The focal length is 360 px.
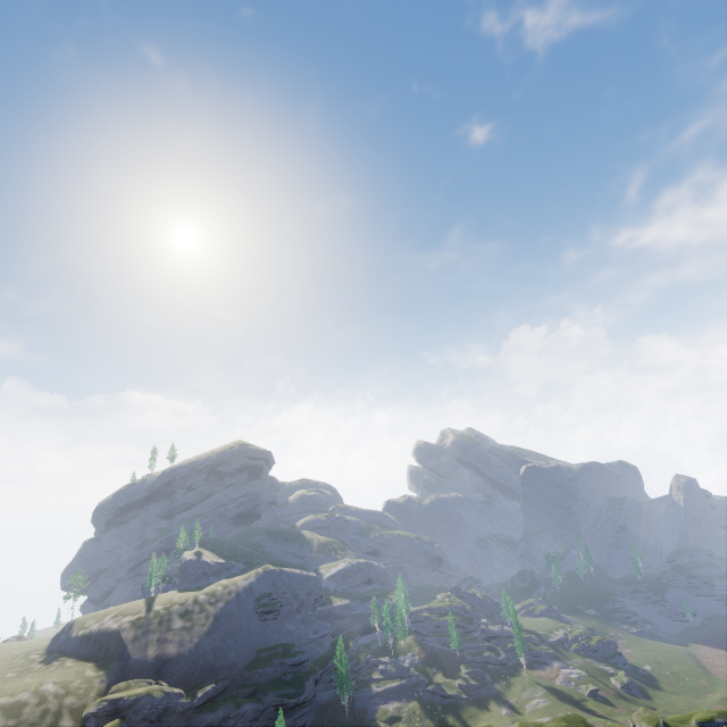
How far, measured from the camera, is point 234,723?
7100cm

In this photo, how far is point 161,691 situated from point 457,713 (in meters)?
61.4

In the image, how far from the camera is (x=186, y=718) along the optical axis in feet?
225

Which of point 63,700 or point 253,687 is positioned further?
point 253,687

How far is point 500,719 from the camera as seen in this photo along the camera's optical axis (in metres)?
75.8

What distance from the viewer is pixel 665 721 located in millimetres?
45938

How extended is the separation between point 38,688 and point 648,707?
403ft

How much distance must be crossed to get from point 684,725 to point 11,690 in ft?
352

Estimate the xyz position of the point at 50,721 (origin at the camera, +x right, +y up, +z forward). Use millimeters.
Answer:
(-53351, -61097, 61969)

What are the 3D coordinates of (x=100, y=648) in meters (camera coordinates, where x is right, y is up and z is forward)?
(-57.60, -62.33, 79.62)

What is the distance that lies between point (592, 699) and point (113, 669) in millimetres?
101428

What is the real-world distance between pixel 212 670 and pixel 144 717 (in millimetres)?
16313

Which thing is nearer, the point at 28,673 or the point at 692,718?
the point at 692,718

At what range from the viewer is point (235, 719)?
71125mm

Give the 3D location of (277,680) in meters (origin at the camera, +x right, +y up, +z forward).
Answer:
(-18.79, -69.55, 79.62)

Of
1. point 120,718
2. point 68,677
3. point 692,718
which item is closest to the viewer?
point 692,718

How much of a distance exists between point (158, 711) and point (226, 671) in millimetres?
16691

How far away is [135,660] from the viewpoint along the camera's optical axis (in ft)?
248

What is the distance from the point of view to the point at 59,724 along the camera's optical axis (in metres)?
62.1

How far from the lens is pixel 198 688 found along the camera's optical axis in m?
72.3

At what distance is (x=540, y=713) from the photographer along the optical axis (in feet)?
246

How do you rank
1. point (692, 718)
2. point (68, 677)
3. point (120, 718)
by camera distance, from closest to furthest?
point (692, 718) → point (120, 718) → point (68, 677)

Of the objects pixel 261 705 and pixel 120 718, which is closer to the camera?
pixel 120 718
